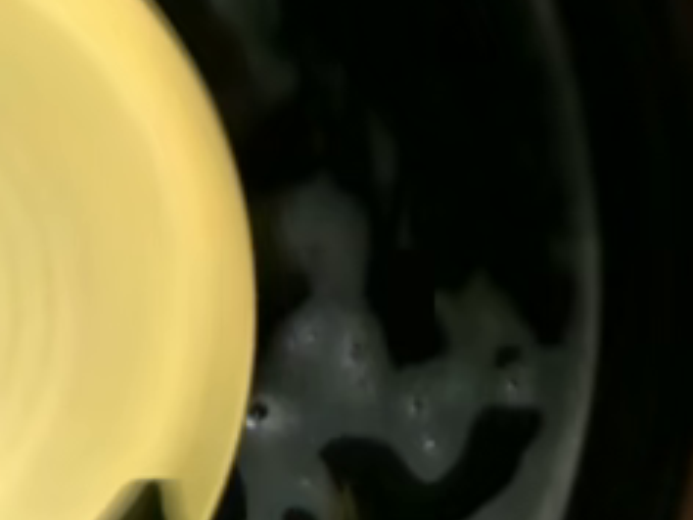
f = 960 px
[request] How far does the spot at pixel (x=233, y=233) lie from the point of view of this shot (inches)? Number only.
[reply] 7.6
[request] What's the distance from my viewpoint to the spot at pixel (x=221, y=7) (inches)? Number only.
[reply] 7.7
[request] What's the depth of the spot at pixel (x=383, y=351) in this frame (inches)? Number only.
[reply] 7.9
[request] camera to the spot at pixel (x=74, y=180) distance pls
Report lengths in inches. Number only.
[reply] 7.4
